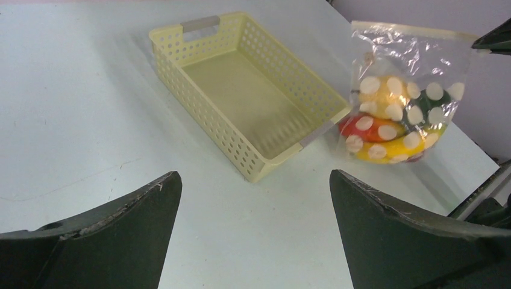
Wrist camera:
The basket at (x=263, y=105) within 64 centimetres of the fingers' ends? Return a boolean.
True
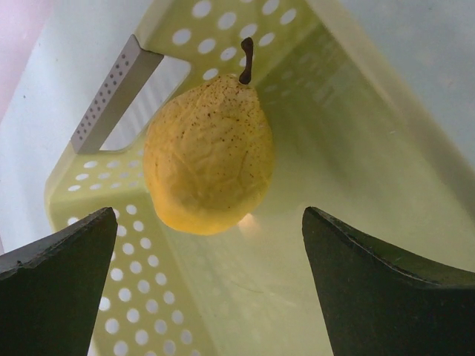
The yellow lemon-like fruit within 4 centimetres of the fingers' ends? Return a boolean.
True
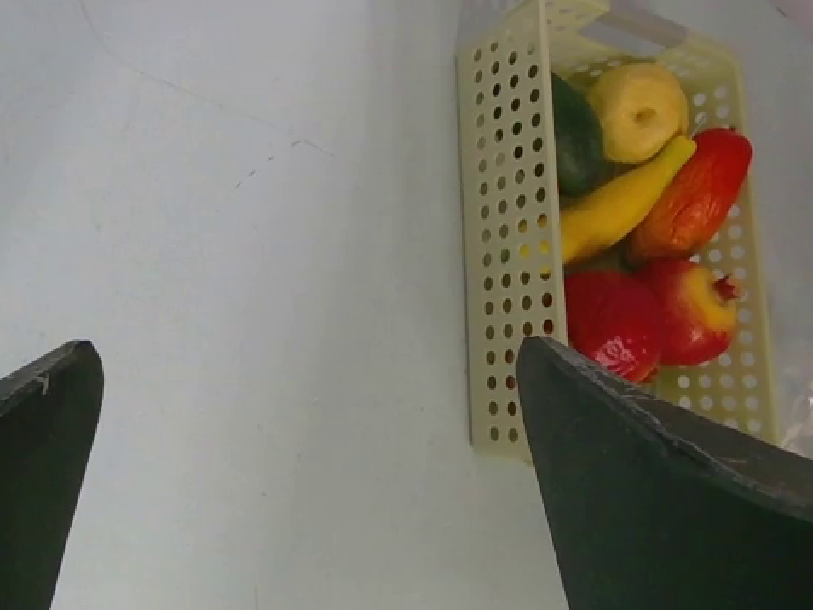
The basket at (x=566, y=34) within 20 centimetres of the fingers' ends? Return a boolean.
False
